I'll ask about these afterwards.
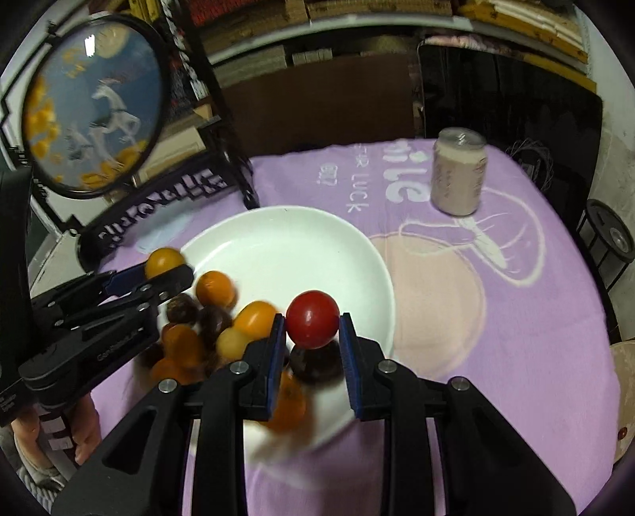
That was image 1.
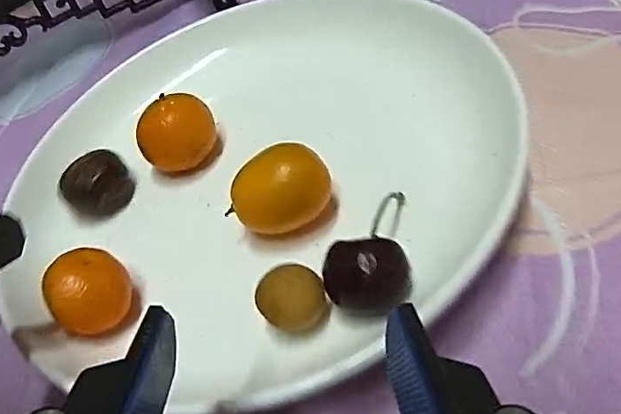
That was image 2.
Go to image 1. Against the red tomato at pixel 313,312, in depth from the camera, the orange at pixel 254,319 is farther.
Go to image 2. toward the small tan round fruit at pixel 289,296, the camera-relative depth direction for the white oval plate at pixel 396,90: closer
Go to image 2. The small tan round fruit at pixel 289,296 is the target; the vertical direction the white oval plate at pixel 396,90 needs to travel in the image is down.
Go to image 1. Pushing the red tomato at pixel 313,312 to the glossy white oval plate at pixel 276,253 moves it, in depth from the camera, farther
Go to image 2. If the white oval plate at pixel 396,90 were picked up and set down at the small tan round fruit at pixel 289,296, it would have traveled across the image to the left.
